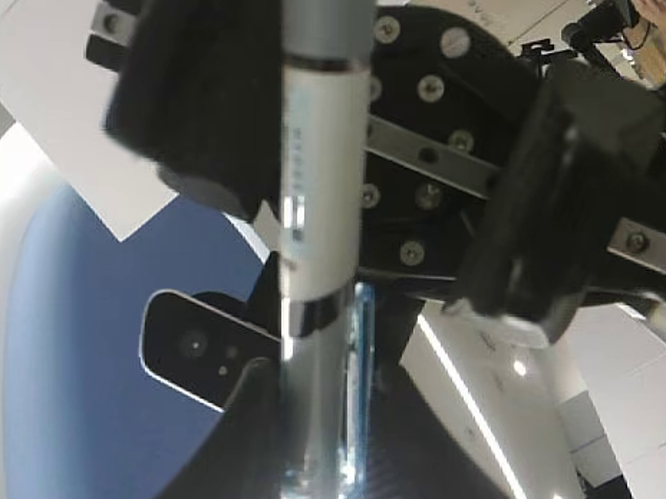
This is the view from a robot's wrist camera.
Query: How far away does the pen at pixel [325, 136] sit from the point where this was shot? In centimeters, please. No need to be exact.
Result: Maybe 9 centimetres.
Query: How far does the spot at pixel [246, 430] lie from the point of view of this shot? In centimeters, please. No need to be exact.
Result: The spot at pixel [246, 430] sits about 9 centimetres away.
Query: Give the depth of the spot at pixel [583, 27] relative to the camera. In centimeters, please. No need to be exact.
Result: Looks like 200 centimetres.
Query: checking depth order, the spot at pixel [310, 392] or the spot at pixel [592, 352] nearer the camera?
Result: The spot at pixel [310, 392] sits closer.
Query: What's the difference between how far the spot at pixel [604, 350] is and how far the spot at pixel [277, 403] is from the camera? In centimeters, please. No need to be exact.
Result: Looks like 303 centimetres.
Query: Has the spot at pixel [73, 458] got more than 100 centimetres of space between it and the camera? Write 1 for yes and 0 for no.
Result: 1
Query: Can you estimate how far the spot at pixel [73, 458] is from the pen at pixel [325, 136]? In centimeters, please. No need to be exact.
Result: Around 214 centimetres, point to point.
